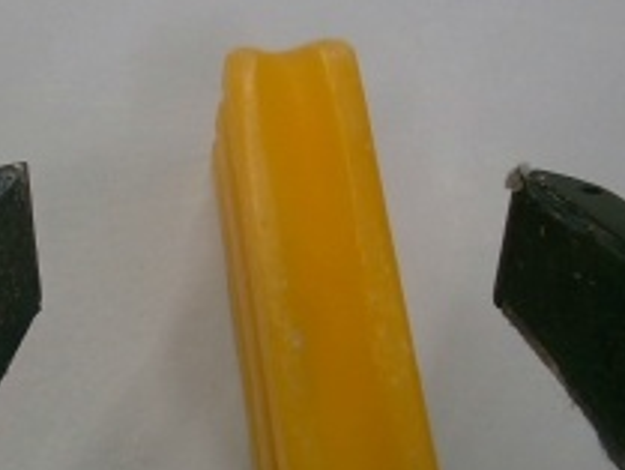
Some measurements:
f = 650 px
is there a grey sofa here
No.
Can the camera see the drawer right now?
No.
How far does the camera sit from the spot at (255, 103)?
About 138 millimetres.
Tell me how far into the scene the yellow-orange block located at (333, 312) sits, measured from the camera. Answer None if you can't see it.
About 130 millimetres.
